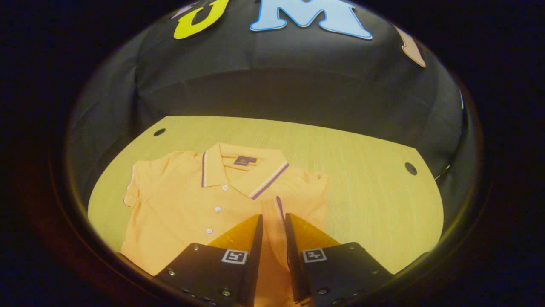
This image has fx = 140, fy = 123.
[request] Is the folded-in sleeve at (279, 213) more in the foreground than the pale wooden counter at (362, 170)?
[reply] yes
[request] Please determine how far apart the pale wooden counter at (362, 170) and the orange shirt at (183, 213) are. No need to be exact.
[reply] about 0.34 m
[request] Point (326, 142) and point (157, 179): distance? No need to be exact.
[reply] about 0.40 m
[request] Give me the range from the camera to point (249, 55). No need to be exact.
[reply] about 0.26 m
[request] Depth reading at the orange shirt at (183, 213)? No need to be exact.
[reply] about 0.16 m
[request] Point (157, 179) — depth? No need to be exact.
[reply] about 0.21 m
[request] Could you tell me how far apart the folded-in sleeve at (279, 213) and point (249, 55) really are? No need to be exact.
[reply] about 0.42 m
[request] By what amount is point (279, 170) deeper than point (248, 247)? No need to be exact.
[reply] about 0.16 m
